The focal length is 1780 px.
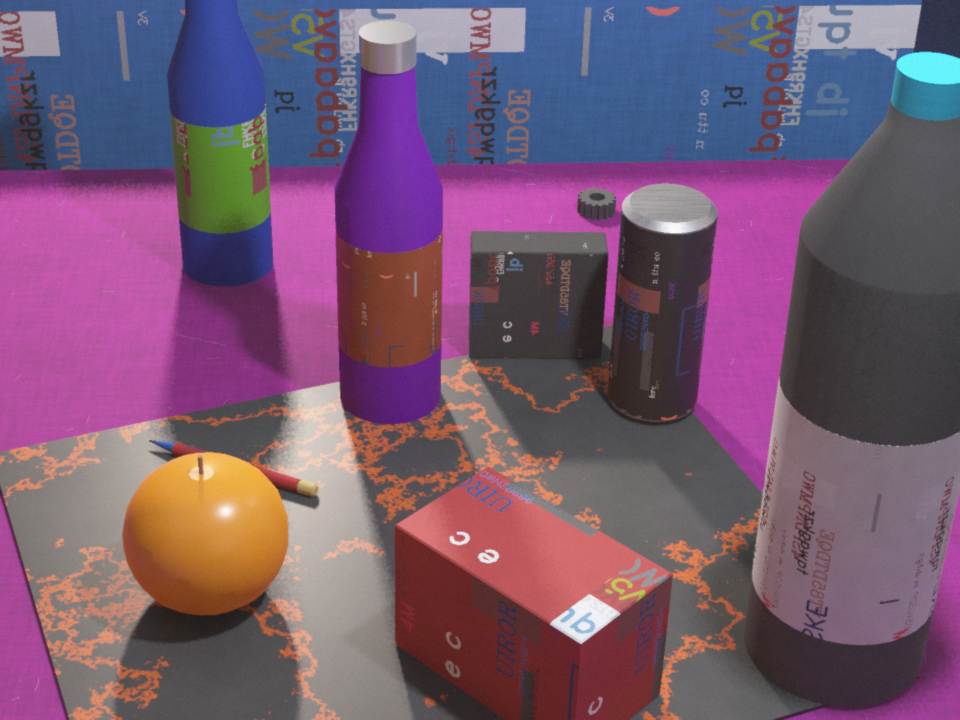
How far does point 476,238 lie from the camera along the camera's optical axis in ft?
3.485

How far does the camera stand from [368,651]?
0.874 m

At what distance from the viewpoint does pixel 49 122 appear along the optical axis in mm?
1392

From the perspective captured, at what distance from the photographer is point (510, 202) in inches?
49.70

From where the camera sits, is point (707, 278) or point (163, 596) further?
point (707, 278)

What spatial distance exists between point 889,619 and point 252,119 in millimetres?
513

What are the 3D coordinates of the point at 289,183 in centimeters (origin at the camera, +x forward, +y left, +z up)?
(127.9, 13.7, 12.7)

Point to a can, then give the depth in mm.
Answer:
(661, 301), 987 mm

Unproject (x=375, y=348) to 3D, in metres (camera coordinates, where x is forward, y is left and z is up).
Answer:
(1.003, 0.059, 0.006)

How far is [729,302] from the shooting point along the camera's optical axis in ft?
3.795

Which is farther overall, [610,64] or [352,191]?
[610,64]

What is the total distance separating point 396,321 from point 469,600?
0.734 ft

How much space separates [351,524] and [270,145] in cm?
53.9

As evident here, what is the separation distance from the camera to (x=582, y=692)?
0.791m

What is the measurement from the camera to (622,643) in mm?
801

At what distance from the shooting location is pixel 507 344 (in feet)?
3.562

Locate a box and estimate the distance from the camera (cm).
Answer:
[529, 605], 79.0 cm

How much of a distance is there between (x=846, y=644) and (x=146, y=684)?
33.2cm

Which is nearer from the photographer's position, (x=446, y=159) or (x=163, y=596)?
(x=163, y=596)
